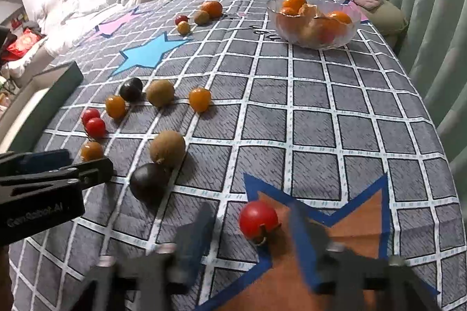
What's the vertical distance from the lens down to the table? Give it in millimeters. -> 126 mm
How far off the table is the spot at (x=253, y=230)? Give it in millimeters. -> 16 mm
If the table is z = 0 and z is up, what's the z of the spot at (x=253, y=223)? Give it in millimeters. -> 18 mm
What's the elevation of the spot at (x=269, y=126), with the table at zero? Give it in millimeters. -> 0 mm
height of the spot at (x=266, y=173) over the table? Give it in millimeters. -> 0 mm
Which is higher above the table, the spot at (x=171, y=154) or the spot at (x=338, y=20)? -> the spot at (x=338, y=20)
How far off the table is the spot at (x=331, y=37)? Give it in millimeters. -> 25 mm
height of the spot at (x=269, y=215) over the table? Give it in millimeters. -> 18 mm
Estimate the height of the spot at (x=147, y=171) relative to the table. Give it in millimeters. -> 20 mm
